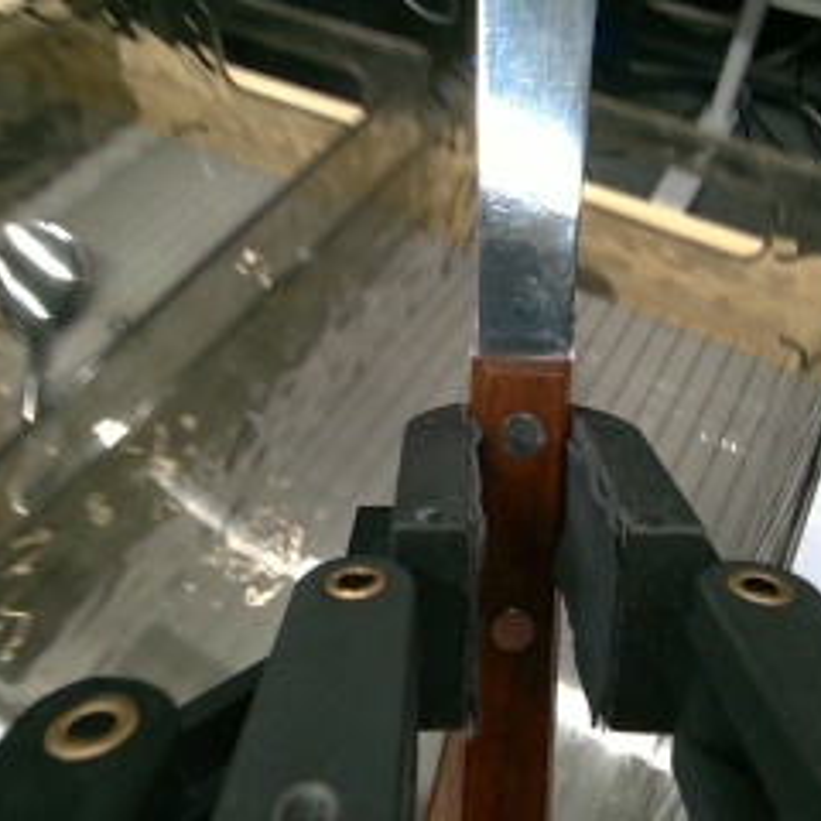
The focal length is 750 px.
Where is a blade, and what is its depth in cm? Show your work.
Location: (528, 217)
Opposite edges: (481, 175), (580, 179)
Size in pixels = √((580 - 481)² + (179 - 175)²) = 99 px
Actual size ≈ 1.1 cm
Distance from the camera = focal length · actual size / size in pixels = 750 · 1.1 / 99 = 8.3 cm
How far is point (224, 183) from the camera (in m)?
0.361
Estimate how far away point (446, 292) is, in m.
0.315
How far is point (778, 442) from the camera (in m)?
0.269
